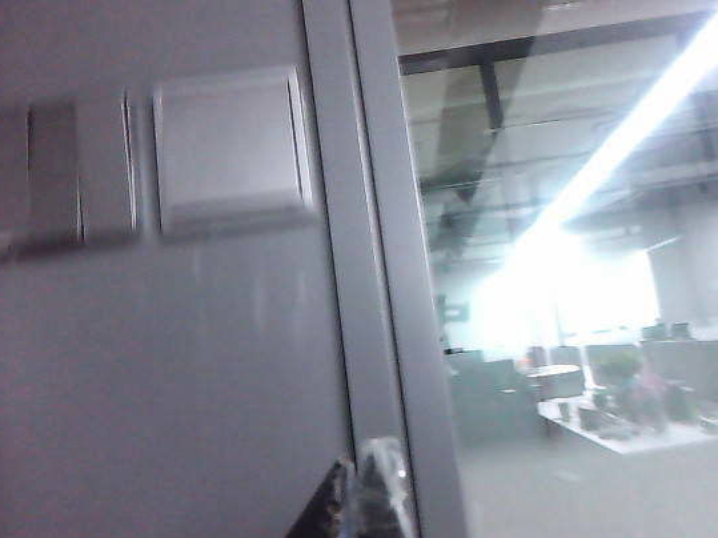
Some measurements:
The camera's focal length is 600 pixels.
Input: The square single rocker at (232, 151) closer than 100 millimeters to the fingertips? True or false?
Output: False
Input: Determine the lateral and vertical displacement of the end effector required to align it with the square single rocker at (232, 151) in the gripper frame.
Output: Left 109 millimeters and down 69 millimeters
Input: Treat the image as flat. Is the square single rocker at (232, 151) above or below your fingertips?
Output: Above
